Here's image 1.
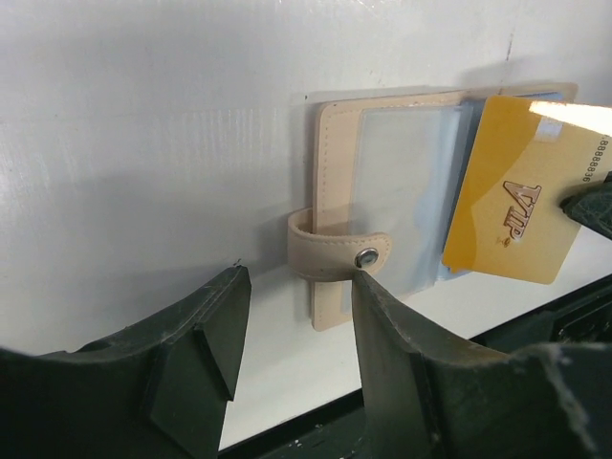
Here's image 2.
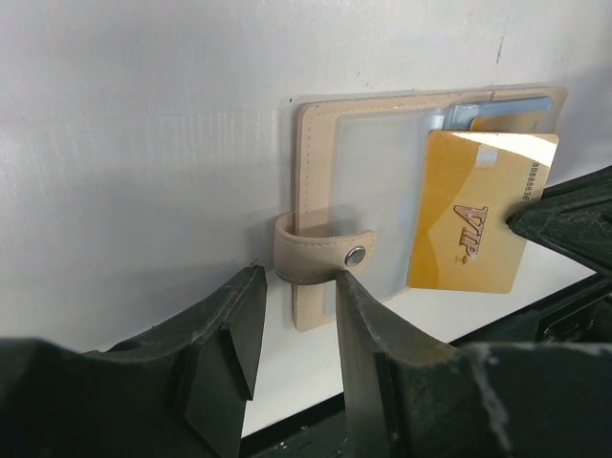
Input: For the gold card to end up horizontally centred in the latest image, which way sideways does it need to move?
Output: left
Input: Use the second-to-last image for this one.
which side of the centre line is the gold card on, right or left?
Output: right
